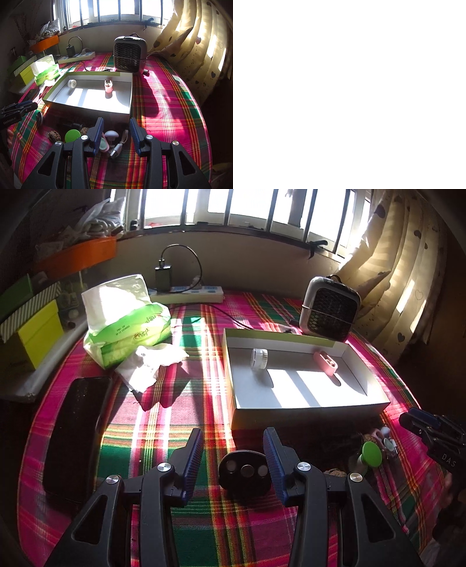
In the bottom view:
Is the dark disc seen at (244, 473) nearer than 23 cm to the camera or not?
yes
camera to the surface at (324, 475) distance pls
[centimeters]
7.1 cm
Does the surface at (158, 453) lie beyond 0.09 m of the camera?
yes
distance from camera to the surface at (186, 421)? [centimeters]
18.3 cm
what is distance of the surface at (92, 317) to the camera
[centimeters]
17.5 cm
